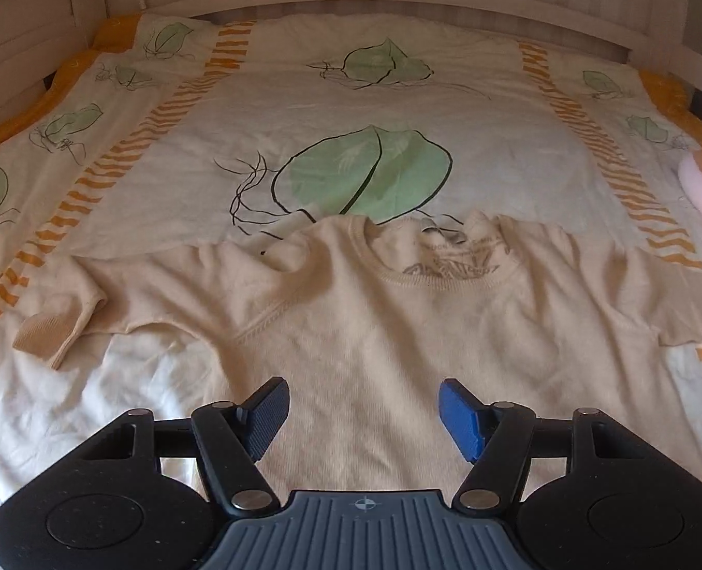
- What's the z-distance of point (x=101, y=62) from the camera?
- Measured from the camera, point (x=101, y=62) is 74 centimeters away.
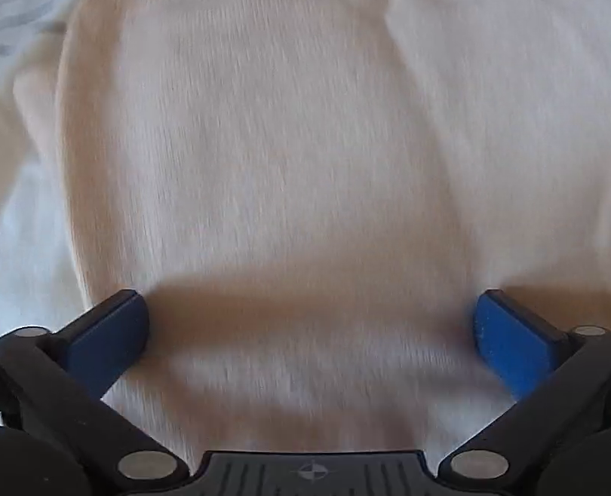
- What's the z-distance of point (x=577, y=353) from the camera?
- Measured from the camera, point (x=577, y=353) is 9 centimeters away.
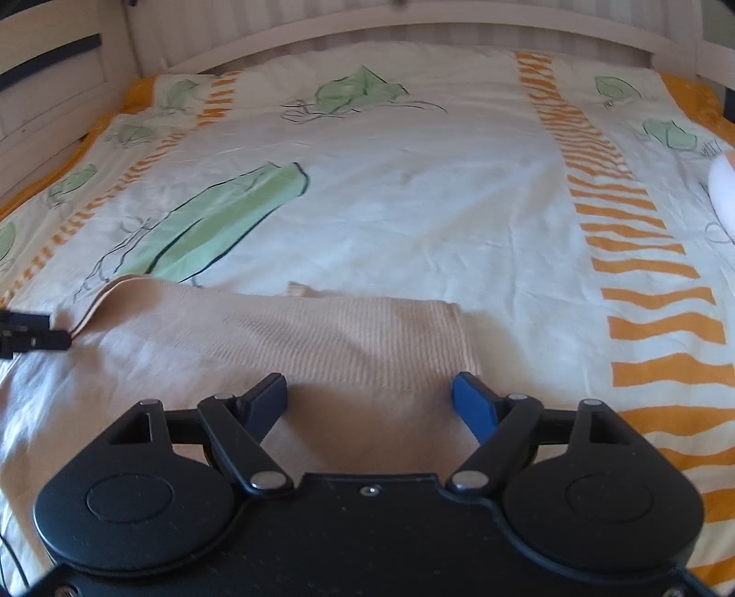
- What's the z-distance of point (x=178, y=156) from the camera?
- Measured from the camera, point (x=178, y=156) is 60 centimeters away.
